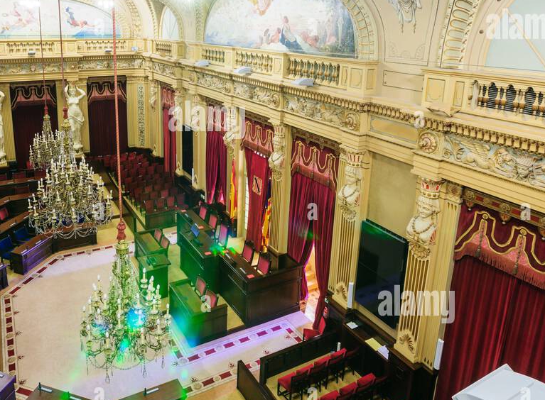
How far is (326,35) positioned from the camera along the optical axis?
8.47m

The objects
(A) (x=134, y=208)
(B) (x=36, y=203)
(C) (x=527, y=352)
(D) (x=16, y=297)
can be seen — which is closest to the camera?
(C) (x=527, y=352)

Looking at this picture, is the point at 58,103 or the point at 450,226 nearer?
the point at 450,226

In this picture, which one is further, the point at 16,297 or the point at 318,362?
the point at 16,297

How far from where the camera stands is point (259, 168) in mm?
10848

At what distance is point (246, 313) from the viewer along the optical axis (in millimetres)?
9613

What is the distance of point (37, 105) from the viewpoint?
1536cm

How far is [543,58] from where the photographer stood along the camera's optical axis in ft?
17.9

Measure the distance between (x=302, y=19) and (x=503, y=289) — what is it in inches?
227

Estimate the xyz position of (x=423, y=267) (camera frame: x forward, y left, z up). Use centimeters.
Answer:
(709, -207, -91)

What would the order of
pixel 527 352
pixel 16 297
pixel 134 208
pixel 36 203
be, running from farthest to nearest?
pixel 134 208
pixel 16 297
pixel 36 203
pixel 527 352

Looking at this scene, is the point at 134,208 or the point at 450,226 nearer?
the point at 450,226

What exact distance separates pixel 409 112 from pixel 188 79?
26.3 feet

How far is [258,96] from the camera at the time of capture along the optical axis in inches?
394

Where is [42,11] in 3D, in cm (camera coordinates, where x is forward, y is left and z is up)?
(1482, 799, 655)

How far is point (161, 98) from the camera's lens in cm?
1591

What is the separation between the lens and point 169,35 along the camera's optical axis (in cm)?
1484

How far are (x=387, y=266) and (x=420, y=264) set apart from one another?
0.87 m

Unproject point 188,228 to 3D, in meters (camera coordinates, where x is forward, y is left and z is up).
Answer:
(11.95, 2.18, -0.70)

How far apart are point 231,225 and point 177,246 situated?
154 cm

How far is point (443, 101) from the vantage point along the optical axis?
20.4ft

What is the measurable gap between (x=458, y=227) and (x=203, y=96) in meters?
8.09

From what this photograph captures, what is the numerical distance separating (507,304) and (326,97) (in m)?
3.97
